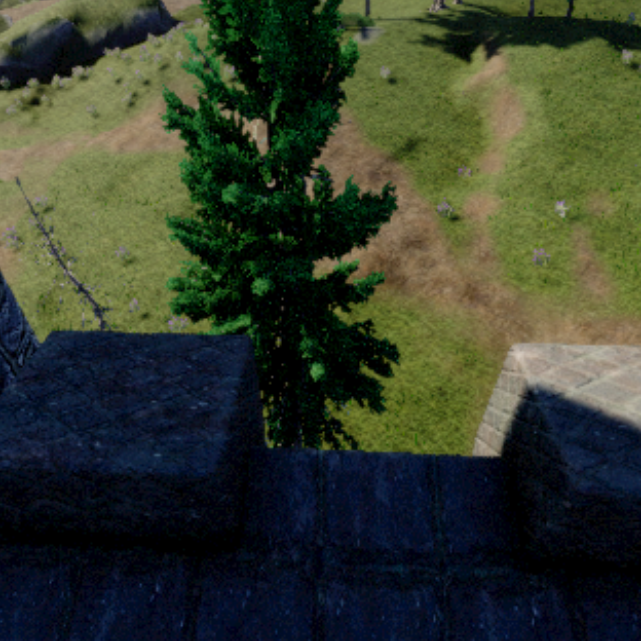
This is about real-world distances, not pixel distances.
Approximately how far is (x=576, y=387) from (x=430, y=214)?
2234cm

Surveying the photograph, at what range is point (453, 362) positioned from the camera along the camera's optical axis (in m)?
20.1

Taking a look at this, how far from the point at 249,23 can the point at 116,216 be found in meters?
21.3

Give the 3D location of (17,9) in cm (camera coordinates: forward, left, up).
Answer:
(5651, 2706, 2771)

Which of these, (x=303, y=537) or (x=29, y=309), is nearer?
(x=303, y=537)

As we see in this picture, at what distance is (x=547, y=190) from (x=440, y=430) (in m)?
11.7

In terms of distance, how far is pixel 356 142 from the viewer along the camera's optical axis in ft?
96.2

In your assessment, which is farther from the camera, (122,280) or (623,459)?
(122,280)

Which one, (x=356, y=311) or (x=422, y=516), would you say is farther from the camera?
(x=356, y=311)

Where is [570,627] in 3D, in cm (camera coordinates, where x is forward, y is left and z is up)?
(362, -132, -164)

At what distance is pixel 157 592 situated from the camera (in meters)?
3.69

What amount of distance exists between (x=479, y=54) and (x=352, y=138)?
888cm

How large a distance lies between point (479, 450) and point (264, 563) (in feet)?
6.40

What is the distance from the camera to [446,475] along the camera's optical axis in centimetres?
416

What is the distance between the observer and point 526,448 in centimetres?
381

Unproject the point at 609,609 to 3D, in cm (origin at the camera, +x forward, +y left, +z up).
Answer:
(369, -155, -156)

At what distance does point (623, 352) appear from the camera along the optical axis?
412cm

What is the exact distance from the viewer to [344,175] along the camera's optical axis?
90.6ft

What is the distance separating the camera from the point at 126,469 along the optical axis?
3115mm

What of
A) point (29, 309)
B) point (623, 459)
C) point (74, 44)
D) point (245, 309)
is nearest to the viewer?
point (623, 459)

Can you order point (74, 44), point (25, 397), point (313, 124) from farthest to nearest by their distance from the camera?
point (74, 44) → point (313, 124) → point (25, 397)

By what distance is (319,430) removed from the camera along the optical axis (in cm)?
1238

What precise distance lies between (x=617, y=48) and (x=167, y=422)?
3309 centimetres
